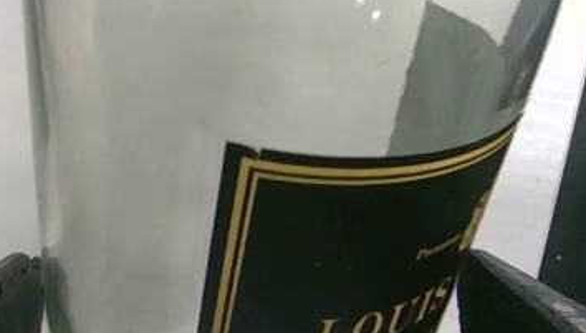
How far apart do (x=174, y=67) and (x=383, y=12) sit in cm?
3.2

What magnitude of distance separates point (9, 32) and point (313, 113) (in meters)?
0.211

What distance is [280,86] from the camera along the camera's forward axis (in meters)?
0.108

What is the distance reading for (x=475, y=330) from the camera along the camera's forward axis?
0.138 meters

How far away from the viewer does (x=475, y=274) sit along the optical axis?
139mm

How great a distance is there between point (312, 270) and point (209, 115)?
3.0 centimetres

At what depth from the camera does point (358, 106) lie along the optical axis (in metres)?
0.109

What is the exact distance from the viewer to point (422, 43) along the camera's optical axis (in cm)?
11.0

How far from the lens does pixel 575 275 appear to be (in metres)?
0.267

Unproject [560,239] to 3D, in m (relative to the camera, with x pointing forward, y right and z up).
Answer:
(0.266, 0.097, -0.027)

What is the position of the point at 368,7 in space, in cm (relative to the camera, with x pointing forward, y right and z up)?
(10.8, 1.1, 2.4)

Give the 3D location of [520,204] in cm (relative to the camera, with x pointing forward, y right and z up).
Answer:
(26.4, 8.2, -1.4)

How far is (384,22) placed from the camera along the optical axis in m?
0.108

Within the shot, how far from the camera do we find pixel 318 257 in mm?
116

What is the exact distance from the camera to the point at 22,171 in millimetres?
283
